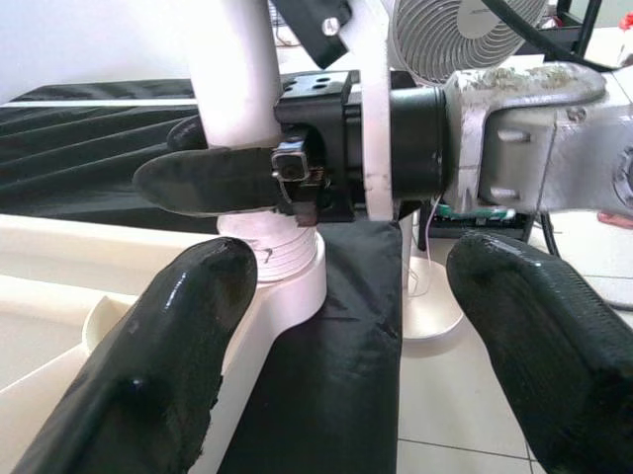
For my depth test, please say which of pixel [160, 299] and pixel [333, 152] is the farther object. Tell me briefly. Pixel [333, 152] is further.
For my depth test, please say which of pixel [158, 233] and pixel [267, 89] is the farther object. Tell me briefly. Pixel [158, 233] is further.
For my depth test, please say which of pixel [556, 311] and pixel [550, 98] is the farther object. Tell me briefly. Pixel [550, 98] is further.
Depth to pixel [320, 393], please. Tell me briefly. Pixel [320, 393] sits about 21 centimetres away.
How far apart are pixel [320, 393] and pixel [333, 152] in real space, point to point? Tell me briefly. Looks like 13 centimetres.
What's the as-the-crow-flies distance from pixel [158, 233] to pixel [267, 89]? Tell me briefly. Somewhere around 15 centimetres.
